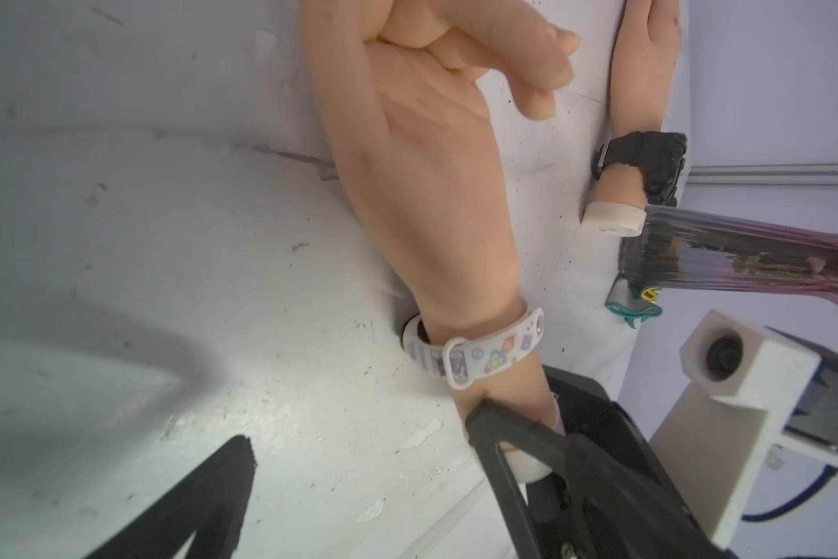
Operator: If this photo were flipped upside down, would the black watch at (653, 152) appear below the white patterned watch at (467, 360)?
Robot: Yes.
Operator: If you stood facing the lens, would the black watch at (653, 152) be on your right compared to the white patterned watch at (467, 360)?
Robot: No.
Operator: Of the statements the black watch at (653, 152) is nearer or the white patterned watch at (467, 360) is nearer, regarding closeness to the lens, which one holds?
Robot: The white patterned watch is nearer.
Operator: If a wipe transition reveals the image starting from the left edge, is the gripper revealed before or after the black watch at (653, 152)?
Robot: Before.
